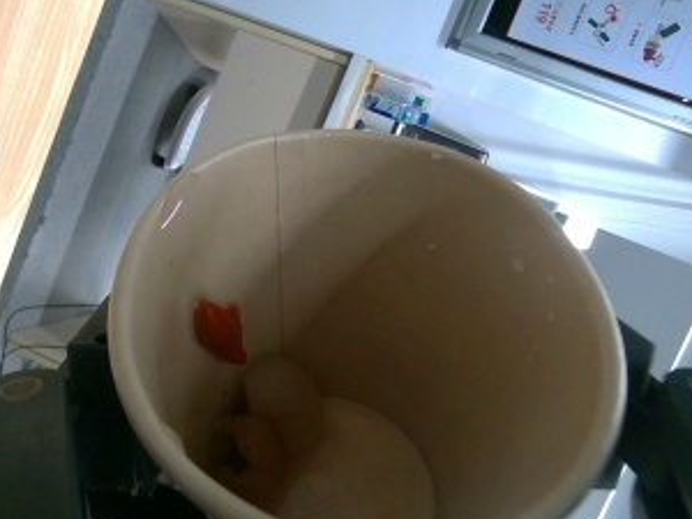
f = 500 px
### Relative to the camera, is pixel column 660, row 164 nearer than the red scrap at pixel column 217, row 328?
No

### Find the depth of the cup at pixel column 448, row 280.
About 11.1 cm

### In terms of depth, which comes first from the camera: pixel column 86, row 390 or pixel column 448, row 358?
Pixel column 86, row 390

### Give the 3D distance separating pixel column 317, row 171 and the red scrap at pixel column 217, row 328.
About 3.9 cm

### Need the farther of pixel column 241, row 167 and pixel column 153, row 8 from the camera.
Pixel column 153, row 8

